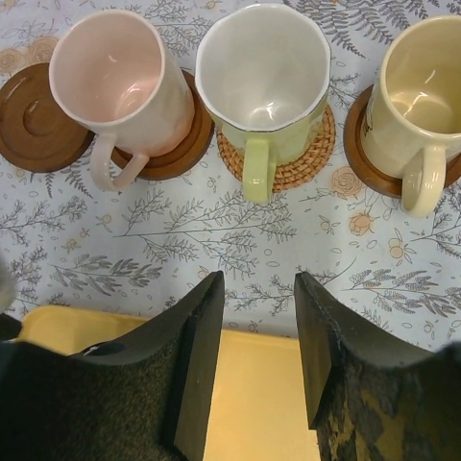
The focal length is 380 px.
Question: Where is the coaster at (x=382, y=182) left-right relative to the gripper fingers, and how far?
A) right by 4.0 inches B) left by 4.0 inches
Answer: A)

Question: Along the approach direction, how far must the gripper still advance to reach the yellow cup at (x=262, y=64)?
A) 4.4 inches B) 7.7 inches
Answer: B)

Question: What forward distance along the gripper's axis separates the fingertips from the coaster at (x=382, y=182)?
A) 6.1 inches B) 2.5 inches C) 3.9 inches
Answer: A)

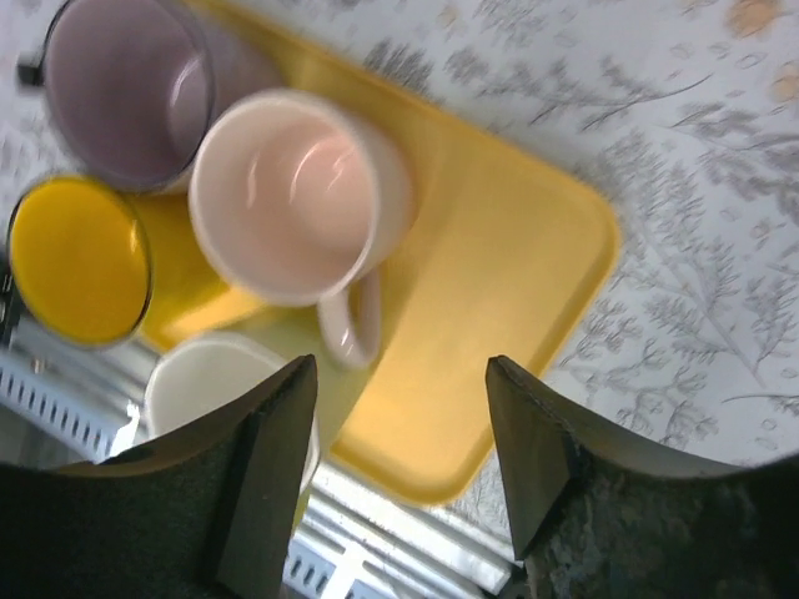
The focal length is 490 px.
Question: Where is the yellow tray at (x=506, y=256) left-right relative to the gripper fingers, and how far?
A) left by 2.3 inches B) right by 2.3 inches
Answer: B)

Question: Along the approach direction, how far must the gripper still advance to reach the yellow tray?
A) 4.6 inches B) 2.4 inches
Answer: A)

Question: What forward distance along the gripper's axis separates the fingertips from the white cup at (x=301, y=205)?
A) 5.9 inches B) 3.9 inches
Answer: A)

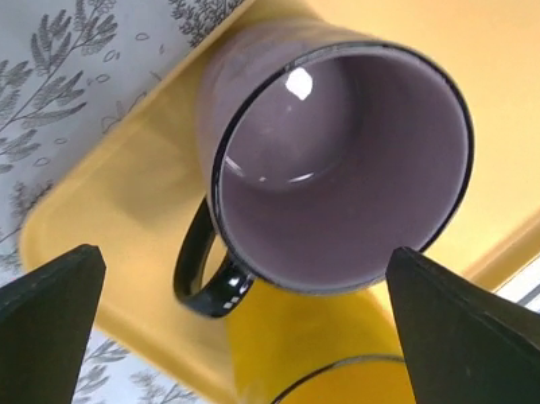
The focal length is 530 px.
Question: Where is the yellow cup left-right relative to the gripper fingers, and how far?
A) right by 1.6 inches B) left by 1.6 inches
Answer: A)

Question: Along the approach direction, how far must the gripper still advance to reach the yellow cup?
Answer: 0.4 inches

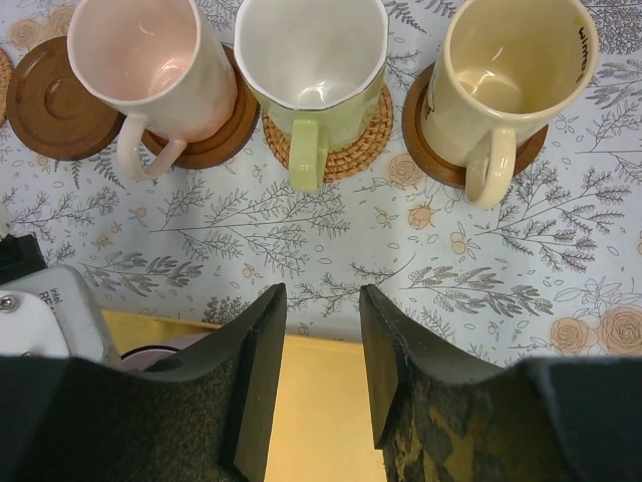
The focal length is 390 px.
Question: Where is the coaster at (x=451, y=175) left-right relative to the gripper fingers, and how far?
A) right by 3.8 inches B) left by 3.8 inches
Answer: A)

Question: Along the approach direction, how far must the gripper still advance to reach the coaster at (x=451, y=175)?
A) 6.0 inches B) 10.7 inches
Answer: A)

